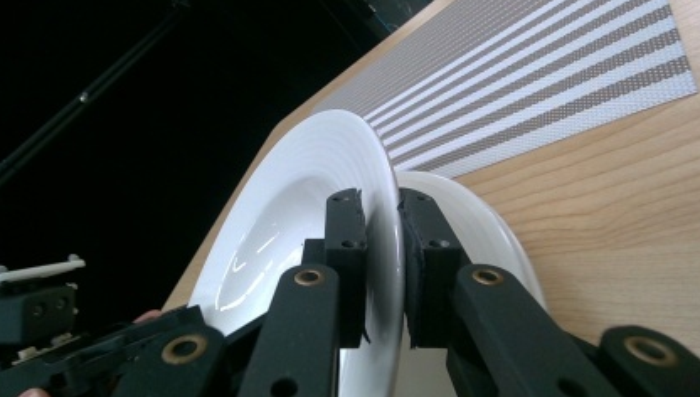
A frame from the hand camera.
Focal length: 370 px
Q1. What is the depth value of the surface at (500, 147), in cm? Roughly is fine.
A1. 21cm

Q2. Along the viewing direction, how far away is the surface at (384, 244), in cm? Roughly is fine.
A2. 9cm

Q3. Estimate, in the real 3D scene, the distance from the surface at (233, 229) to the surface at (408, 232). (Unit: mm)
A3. 182mm

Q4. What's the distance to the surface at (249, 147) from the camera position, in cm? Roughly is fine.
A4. 149cm

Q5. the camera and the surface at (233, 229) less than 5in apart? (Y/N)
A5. N

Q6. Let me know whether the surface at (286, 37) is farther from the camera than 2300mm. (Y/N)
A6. N

